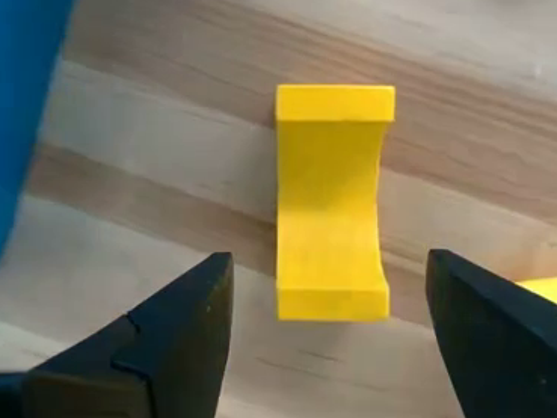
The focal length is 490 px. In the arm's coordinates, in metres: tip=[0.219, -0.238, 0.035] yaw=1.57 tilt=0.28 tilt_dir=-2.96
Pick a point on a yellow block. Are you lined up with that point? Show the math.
Yellow block: pixel (331, 201)
Where the gripper would land: (329, 244)
Gap right in the image ≈ 0.001 m
Gap up in the image ≈ 0.012 m
Image right, in the arm's axes = (cos(yaw), sin(yaw)) = (cos(1.57), sin(1.57)) = (0.001, 1.000)
Image up, in the arm's axes = (-sin(yaw), cos(yaw)) = (-1.000, 0.001)
Move = gap right · image right + gap up · image up = 0.001 · (0.001, 1.000) + 0.012 · (-1.000, 0.001) = (-0.012, 0.001) m
Target = tip + move = (0.219, -0.238) + (-0.012, 0.001) = (0.207, -0.237) m
Length of the move = √((-0.012)² + 0.001²) = 0.012 m
Lined up (within 0.02 m)? 0.012 < 0.02, so yes
